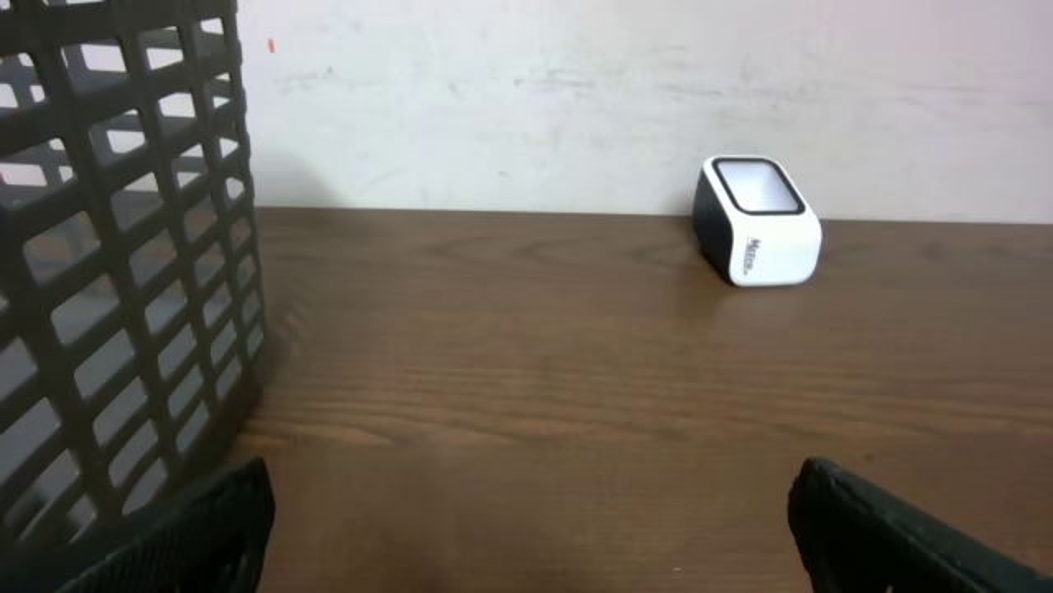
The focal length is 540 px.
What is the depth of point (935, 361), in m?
0.407
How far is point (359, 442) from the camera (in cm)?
31.8
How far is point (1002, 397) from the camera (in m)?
0.375
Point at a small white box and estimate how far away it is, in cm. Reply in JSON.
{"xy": [759, 229], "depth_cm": 46.1}
